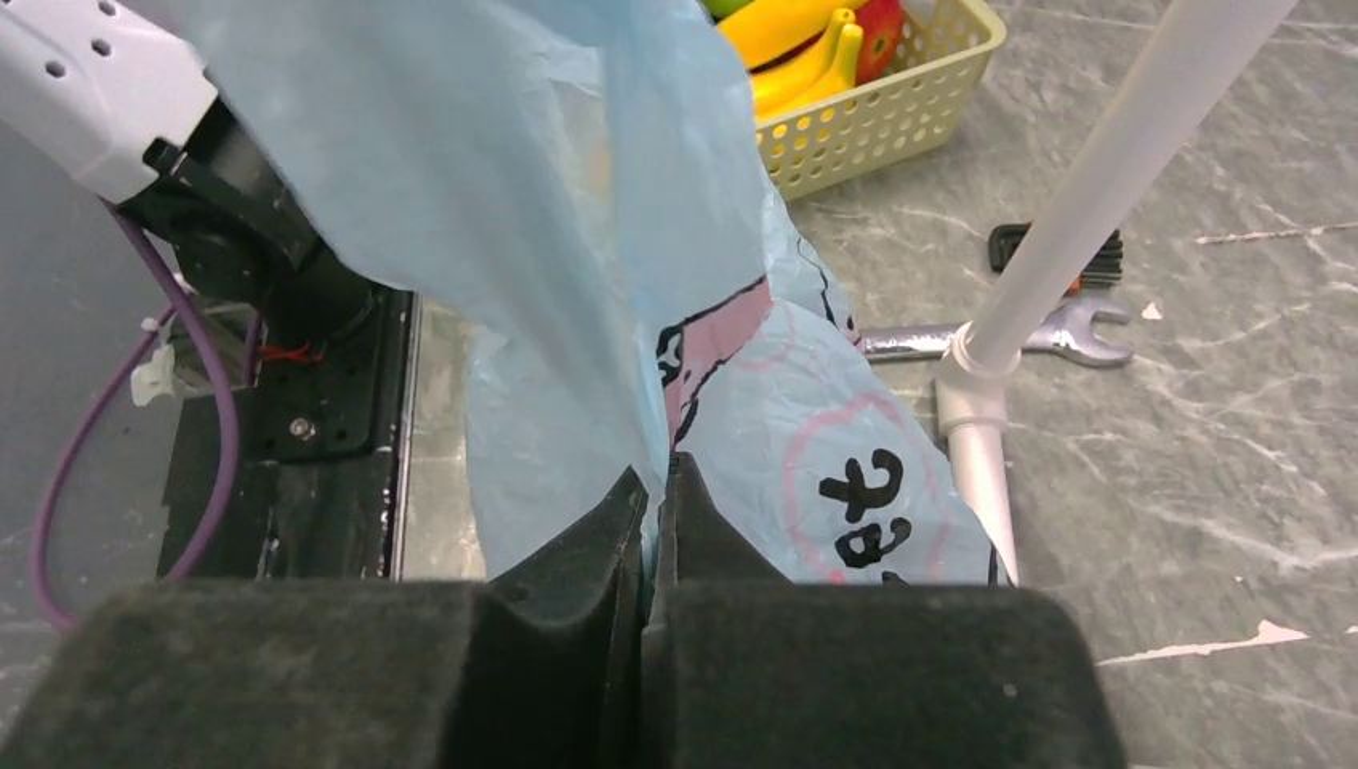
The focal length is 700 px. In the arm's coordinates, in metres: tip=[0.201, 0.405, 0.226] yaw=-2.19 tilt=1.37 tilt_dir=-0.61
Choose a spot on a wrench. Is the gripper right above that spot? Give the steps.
Wrench: at (1062, 337)
Spot straight below the gripper: (664, 468)
Error right in the image ≈ 0.205 m
Error up in the image ≈ 0.156 m
Image right, in the arm's axes = (cos(yaw), sin(yaw)) = (cos(-2.19), sin(-2.19)) = (-0.580, -0.814)
Image up, in the arm's axes = (-sin(yaw), cos(yaw)) = (0.814, -0.580)
Move = error right × image right + error up × image up = 0.205 × (-0.580, -0.814) + 0.156 × (0.814, -0.580) = (0.008, -0.257) m
Target = tip + move = (0.201, 0.405) + (0.008, -0.257) = (0.209, 0.148) m
Distance to move = √(0.008² + (-0.257)²) = 0.257 m
Lined up (within 0.02 m)? 0.257 ≥ 0.02, so no
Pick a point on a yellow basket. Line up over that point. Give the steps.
Yellow basket: at (827, 143)
Spot straight below the gripper: (664, 468)
Error right in the image ≈ 0.077 m
Error up in the image ≈ 0.265 m
Image right, in the arm's axes = (cos(yaw), sin(yaw)) = (cos(-2.19), sin(-2.19)) = (-0.580, -0.814)
Image up, in the arm's axes = (-sin(yaw), cos(yaw)) = (0.814, -0.580)
Move = error right × image right + error up × image up = 0.077 × (-0.580, -0.814) + 0.265 × (0.814, -0.580) = (0.171, -0.216) m
Target = tip + move = (0.201, 0.405) + (0.171, -0.216) = (0.372, 0.189) m
Distance to move = √(0.171² + (-0.216)²) = 0.275 m
Lined up to begin with (within 0.02 m)? 0.275 ≥ 0.02, so no
